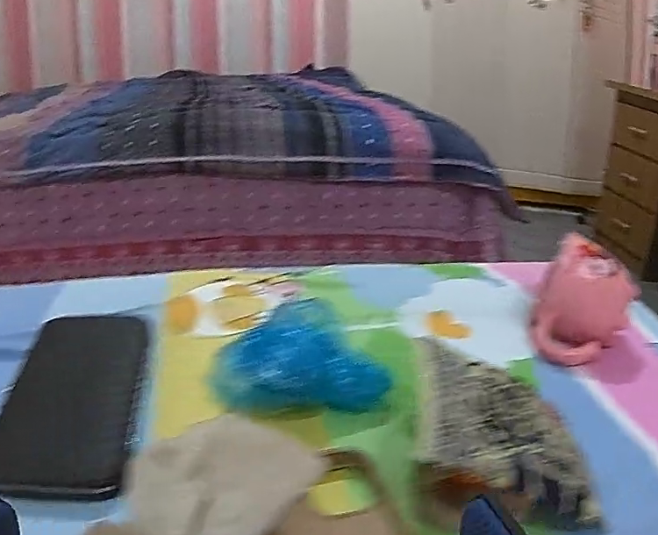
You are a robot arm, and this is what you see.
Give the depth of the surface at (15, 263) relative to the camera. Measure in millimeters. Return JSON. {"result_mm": 1015}
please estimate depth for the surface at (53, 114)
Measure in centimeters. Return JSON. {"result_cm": 129.9}
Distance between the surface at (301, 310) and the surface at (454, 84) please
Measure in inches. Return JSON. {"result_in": 95.2}
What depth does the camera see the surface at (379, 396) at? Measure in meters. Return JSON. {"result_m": 0.304}
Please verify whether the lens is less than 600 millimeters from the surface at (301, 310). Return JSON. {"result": true}
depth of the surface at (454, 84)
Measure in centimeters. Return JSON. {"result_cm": 245.0}
